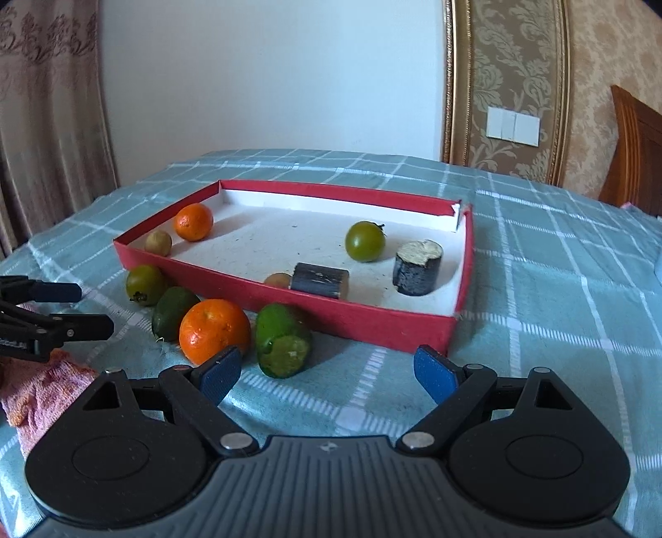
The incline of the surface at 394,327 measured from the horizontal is 85°.
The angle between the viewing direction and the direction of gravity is 57°.
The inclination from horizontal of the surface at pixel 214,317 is 11°.
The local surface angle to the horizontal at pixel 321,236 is 2°.
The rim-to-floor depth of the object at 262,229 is 3 cm.
